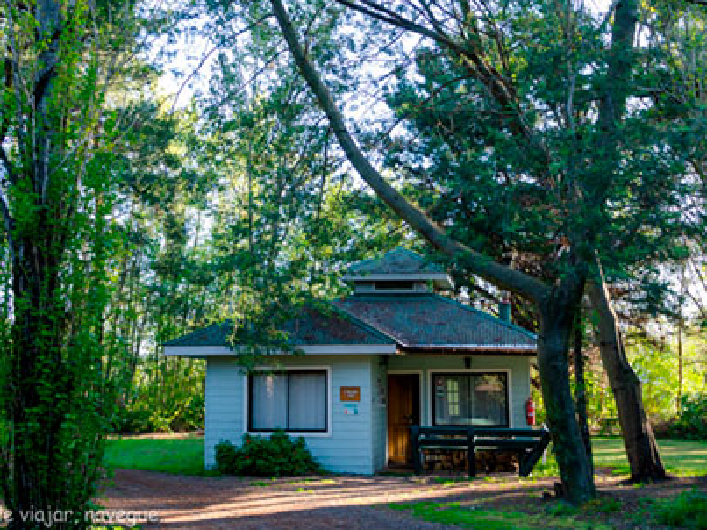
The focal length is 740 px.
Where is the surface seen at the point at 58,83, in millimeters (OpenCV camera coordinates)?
(-2739, -1689, 6825)

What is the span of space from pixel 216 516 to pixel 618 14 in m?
8.46

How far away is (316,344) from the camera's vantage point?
14858mm

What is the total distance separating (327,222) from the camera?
11353 millimetres

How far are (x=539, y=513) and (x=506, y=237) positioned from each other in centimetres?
364

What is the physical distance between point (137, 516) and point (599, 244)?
6.71 meters

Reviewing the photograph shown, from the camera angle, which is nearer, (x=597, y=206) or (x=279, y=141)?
(x=597, y=206)

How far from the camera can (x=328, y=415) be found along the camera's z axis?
1540cm

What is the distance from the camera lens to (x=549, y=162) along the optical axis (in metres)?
8.81

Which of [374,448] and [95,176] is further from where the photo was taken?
[374,448]

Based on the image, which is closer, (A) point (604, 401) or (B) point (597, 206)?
(B) point (597, 206)

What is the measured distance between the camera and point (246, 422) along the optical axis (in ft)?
51.1

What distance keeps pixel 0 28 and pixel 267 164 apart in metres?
4.53

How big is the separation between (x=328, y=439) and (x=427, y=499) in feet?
14.1

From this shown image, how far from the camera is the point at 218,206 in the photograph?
14383 mm

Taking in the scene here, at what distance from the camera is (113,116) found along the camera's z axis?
22.9 feet

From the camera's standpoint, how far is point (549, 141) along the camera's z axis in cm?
876

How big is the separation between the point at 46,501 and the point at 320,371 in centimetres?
934

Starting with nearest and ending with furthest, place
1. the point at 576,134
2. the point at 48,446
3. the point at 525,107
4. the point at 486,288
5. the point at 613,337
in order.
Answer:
the point at 48,446, the point at 576,134, the point at 525,107, the point at 613,337, the point at 486,288

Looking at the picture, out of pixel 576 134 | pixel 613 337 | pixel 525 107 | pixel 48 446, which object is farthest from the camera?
pixel 613 337

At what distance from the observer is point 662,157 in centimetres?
857

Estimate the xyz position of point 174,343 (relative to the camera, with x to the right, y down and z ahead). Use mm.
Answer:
(-3710, 1615, 15378)

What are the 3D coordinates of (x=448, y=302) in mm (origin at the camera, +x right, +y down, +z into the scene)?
(2393, 948, 18672)
